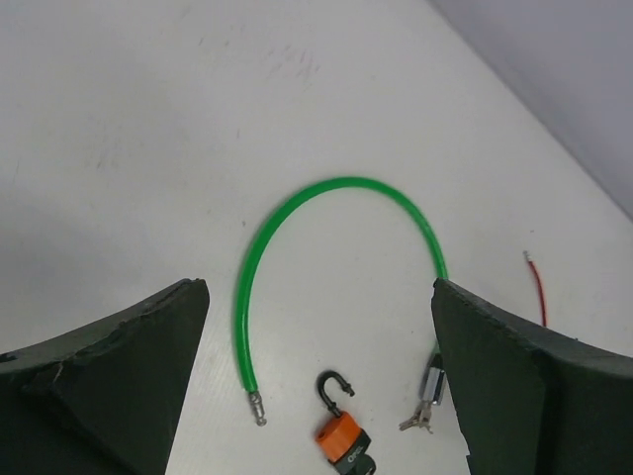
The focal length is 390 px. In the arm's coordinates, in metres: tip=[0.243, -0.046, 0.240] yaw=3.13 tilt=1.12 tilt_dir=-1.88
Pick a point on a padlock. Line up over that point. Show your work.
Padlock: pixel (341, 439)
Where the gripper would land: (187, 296)
Error right in the image: about 0.148 m
Error up in the image: about -0.138 m
Image right, in the arm's axes = (cos(yaw), sin(yaw)) = (cos(3.13), sin(3.13)) = (-1.000, 0.012)
Image up, in the arm's axes = (-sin(yaw), cos(yaw)) = (-0.012, -1.000)
Move = error right * image right + error up * image up = 0.148 * (-1.000, 0.012) + (-0.138) * (-0.012, -1.000) = (-0.146, 0.140) m
Target = tip + move = (0.243, -0.046) + (-0.146, 0.140) = (0.097, 0.094) m
Distance to move = sqrt((-0.146)^2 + 0.140^2) = 0.202 m
Lined up to begin with (within 0.02 m)? 0.202 >= 0.02, so no
